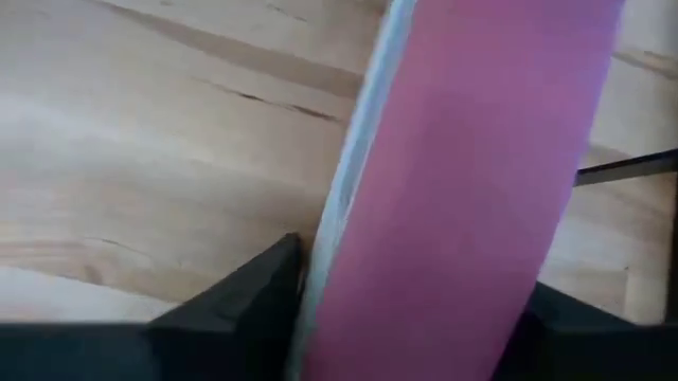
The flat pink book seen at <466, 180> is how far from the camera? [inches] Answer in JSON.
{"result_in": 2.3}
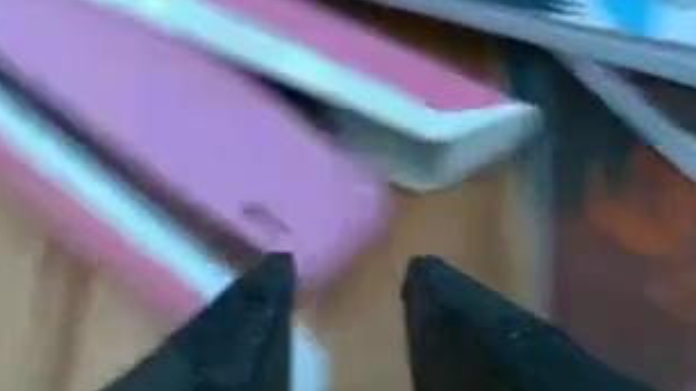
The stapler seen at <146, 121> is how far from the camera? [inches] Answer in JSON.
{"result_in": 6.5}
